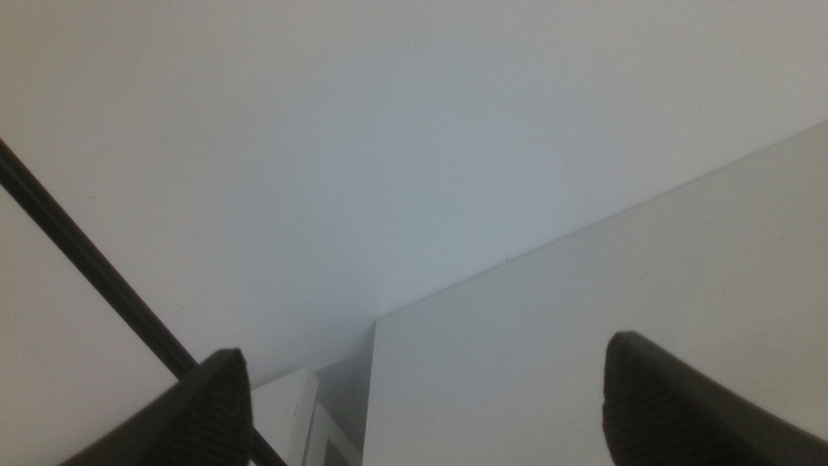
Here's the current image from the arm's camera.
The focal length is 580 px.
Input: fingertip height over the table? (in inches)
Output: 10.4
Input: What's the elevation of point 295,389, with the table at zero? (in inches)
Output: 0.0
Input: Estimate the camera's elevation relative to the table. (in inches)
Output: 13.3
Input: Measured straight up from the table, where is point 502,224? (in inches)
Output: 1.8
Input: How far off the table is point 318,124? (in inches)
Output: 9.2
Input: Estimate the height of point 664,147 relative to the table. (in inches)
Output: 1.9
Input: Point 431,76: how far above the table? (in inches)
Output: 8.8
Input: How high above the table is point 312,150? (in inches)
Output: 8.4
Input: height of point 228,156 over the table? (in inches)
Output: 9.7
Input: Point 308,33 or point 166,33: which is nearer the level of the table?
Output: point 308,33
